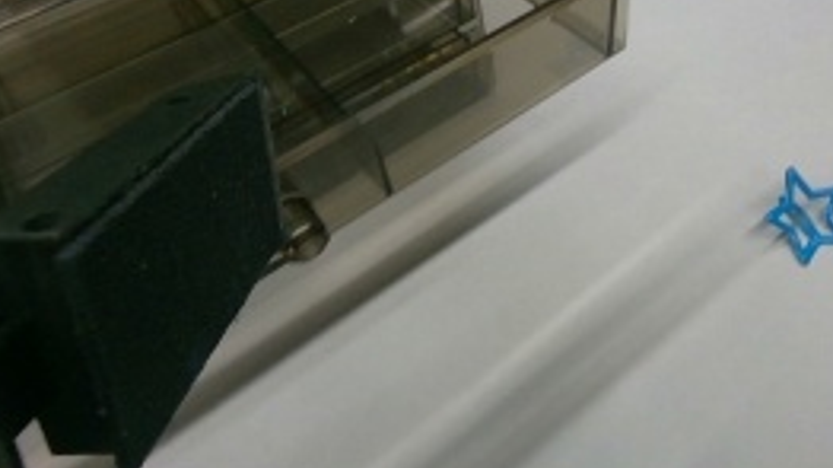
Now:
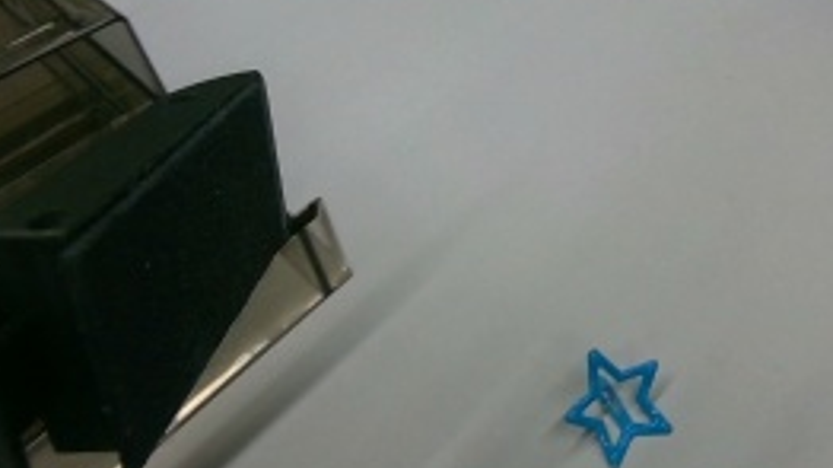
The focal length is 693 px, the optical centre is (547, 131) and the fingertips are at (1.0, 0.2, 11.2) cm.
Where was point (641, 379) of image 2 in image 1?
[829, 200]
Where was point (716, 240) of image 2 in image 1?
out of view
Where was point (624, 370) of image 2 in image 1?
[815, 190]
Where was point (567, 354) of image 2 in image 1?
[760, 181]
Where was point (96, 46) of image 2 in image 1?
out of view
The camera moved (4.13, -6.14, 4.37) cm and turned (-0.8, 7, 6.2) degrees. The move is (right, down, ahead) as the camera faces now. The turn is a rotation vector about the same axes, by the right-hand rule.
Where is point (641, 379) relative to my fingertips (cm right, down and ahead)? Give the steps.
In image 1: (829, 200)
Lens distortion: small
Without the rotation = (829, 200) rotated by (0.8, -7, -6.2) degrees = (739, 163)
Parallax in y = 163 - 379 = -216 px
Pixels from centre = 163 - 131 = 32 px
Depth = (focal length × move down - pixels from centre × move ahead) / parallax = (693 × (-6.14) - 32 × 4.37) / (-216) = (-4255.02 - 139.84) / (-216) = -4394.86 / (-216) = 20.3 cm
Right of the camera = (x - centre x) × depth / focal length = (641 - 547) × 20.3 / 693 = 2.8 cm
Down from the camera = (y - centre y) × depth / focal length = (379 - 131) × 20.3 / 693 = 7.3 cm
From the fingertips = (right, down, depth) - fingertips = (2.8, 7.3, 20.3) - (1.0, 0.2, 11.2) = (1.8, 7.1, 9.1) cm
Would closing now pinch that exact spot? no
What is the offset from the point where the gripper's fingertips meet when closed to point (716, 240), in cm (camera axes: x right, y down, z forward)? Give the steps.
In image 1: out of view, so can't triangulate
Depth ≈ 24.1 cm
Right of the camera = (x - centre x) × depth / focal length = (716 - 547) × 24.1 / 693 = 5.9 cm
Down from the camera = (y - centre y) × depth / focal length = (240 - 131) × 24.1 / 693 = 3.8 cm
From the fingertips = (right, down, depth) - fingertips = (5.9, 3.8, 24.1) - (1.0, 0.2, 11.2) = (4.9, 3.6, 12.9) cm
Would closing now pinch that exact spot? no
